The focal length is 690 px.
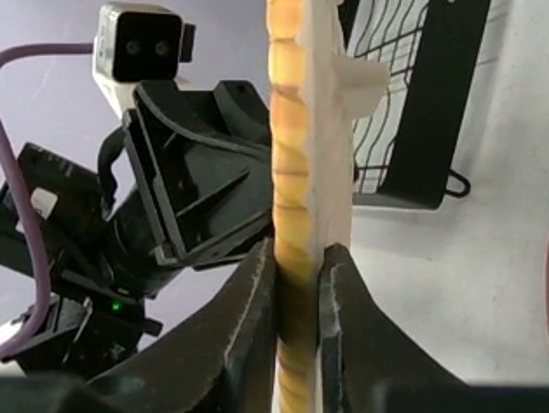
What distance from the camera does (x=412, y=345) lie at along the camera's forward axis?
88 mm

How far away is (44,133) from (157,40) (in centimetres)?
47.4

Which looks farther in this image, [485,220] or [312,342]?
[485,220]

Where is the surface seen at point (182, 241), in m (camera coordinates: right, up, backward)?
(-0.044, -0.017, -0.338)

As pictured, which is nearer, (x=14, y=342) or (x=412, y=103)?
(x=14, y=342)

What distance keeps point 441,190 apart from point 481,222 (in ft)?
0.121

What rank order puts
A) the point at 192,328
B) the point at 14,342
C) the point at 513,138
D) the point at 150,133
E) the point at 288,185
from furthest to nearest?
the point at 513,138
the point at 14,342
the point at 150,133
the point at 288,185
the point at 192,328

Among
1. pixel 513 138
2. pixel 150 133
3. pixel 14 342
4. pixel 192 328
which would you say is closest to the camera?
pixel 192 328

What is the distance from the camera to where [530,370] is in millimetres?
389

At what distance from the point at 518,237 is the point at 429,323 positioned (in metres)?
0.110

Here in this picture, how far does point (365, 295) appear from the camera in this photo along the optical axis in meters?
0.110

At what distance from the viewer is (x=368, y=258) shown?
63.5 cm

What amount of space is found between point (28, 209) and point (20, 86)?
476 millimetres

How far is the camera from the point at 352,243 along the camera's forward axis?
26.67 inches

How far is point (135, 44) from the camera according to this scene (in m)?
0.390

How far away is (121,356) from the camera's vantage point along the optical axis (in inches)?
16.78

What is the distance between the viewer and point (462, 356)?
455 millimetres

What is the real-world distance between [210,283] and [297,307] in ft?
2.475

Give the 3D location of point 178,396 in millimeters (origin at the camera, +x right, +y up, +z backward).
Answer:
(-10, -19, -71)

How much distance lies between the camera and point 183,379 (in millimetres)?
78

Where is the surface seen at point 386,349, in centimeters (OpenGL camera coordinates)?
(1.4, -1.8, -8.7)

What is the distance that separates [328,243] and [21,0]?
0.777 m

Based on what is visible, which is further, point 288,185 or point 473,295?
point 473,295
